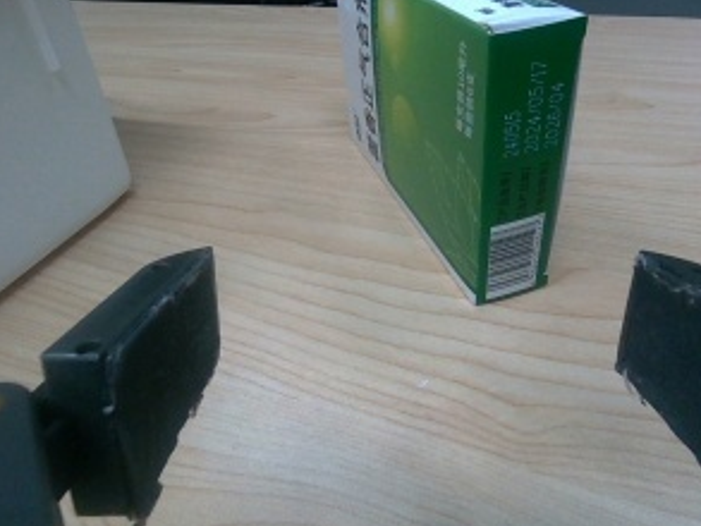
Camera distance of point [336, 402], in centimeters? 14.9
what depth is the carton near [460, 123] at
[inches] 5.7
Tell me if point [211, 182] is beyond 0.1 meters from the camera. yep
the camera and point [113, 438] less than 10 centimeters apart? yep
